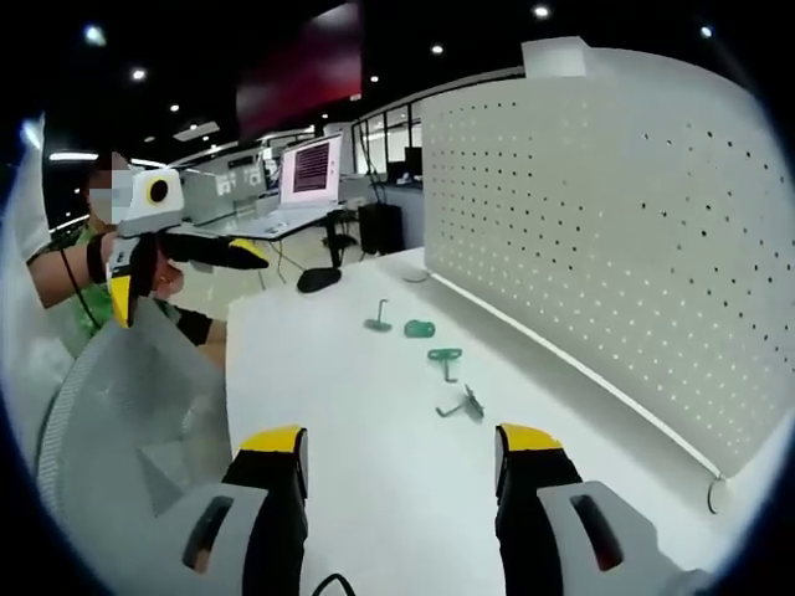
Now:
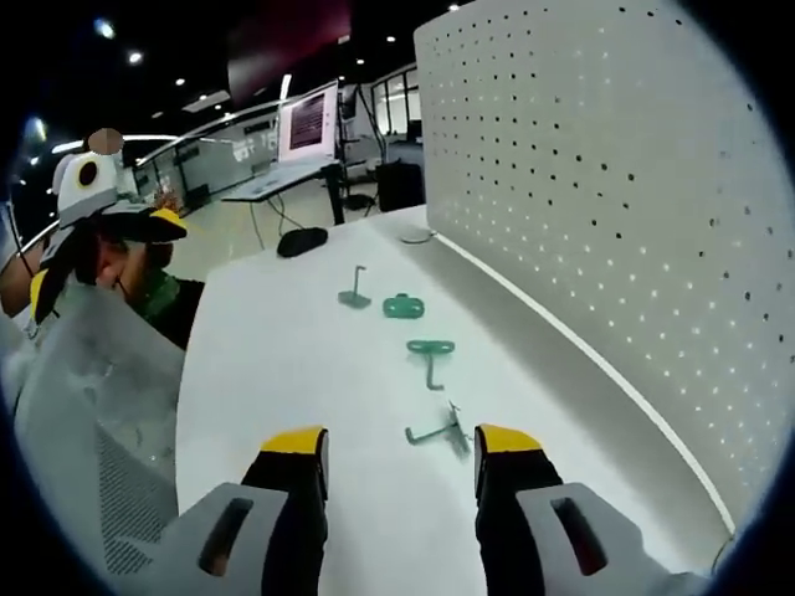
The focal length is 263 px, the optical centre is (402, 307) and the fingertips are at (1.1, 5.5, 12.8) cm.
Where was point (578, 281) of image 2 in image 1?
[561, 311]
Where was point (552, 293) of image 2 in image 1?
[543, 323]
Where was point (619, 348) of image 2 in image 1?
[606, 362]
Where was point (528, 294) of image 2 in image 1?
[518, 320]
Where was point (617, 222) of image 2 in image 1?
[598, 271]
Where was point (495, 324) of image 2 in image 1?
[490, 339]
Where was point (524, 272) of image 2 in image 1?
[518, 307]
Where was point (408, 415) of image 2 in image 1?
[435, 399]
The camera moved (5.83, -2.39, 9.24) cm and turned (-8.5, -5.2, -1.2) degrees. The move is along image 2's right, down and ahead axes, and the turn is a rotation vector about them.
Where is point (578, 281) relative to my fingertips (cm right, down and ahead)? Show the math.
Same point in image 1: (561, 311)
Lens distortion: too large to triangulate
Depth ≈ 21.2 cm
Right of the camera ≈ 17.0 cm
Down from the camera ≈ -2.5 cm
From the fingertips = (right, down, depth) - fingertips = (17.0, -2.5, 21.2) - (1.1, 5.5, 12.8) = (15.9, -8.0, 8.4) cm
Would closing now pinch that exact spot? no
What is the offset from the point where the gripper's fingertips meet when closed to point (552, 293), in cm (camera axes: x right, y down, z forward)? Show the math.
Same point in image 1: (543, 323)
Lens distortion: too large to triangulate
Depth ≈ 25.1 cm
Right of the camera ≈ 16.2 cm
Down from the camera ≈ -1.5 cm
From the fingertips = (right, down, depth) - fingertips = (16.2, -1.5, 25.1) - (1.1, 5.5, 12.8) = (15.1, -7.0, 12.3) cm
Would closing now pinch that exact spot? no
